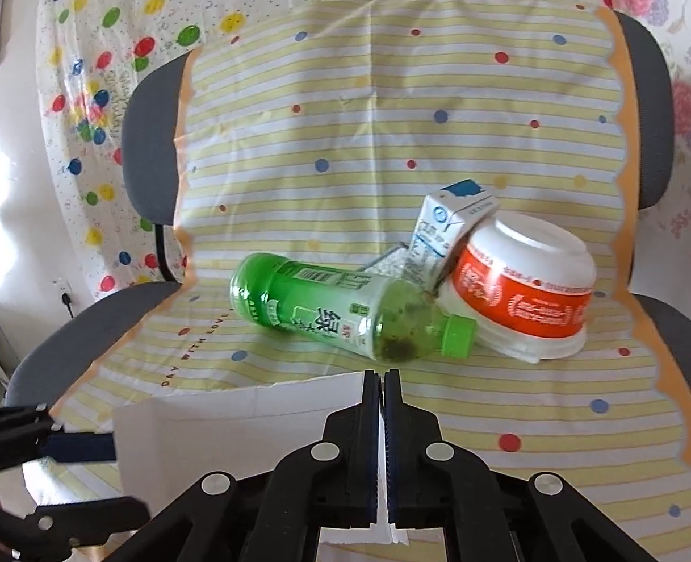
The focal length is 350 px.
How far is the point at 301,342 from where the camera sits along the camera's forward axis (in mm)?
305

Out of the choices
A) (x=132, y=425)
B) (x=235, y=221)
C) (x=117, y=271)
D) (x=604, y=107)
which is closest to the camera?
(x=132, y=425)

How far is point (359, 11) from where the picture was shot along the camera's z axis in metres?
0.32

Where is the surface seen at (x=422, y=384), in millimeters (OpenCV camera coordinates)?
(56, 77, 245)

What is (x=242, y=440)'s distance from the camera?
0.14 meters

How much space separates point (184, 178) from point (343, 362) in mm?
355

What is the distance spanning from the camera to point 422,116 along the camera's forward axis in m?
0.33

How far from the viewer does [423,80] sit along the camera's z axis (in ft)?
1.05

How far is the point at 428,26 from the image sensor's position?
12.04 inches

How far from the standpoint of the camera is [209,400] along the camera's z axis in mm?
153

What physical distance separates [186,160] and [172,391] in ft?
1.05

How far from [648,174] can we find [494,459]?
343 mm

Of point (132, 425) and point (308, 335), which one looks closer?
point (132, 425)

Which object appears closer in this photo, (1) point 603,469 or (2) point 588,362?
(1) point 603,469

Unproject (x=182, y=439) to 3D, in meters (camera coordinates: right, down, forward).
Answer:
(-0.080, 0.075, 0.143)

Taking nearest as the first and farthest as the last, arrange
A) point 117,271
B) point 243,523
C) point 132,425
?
point 243,523 → point 132,425 → point 117,271

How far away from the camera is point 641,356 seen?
0.697 ft

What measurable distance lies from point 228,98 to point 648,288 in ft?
2.82

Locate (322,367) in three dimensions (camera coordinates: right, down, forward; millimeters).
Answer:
(-19, 67, 267)

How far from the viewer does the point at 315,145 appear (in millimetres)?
363

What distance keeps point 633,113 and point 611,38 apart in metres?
0.10

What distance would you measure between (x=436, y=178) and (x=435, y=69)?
12.2 centimetres
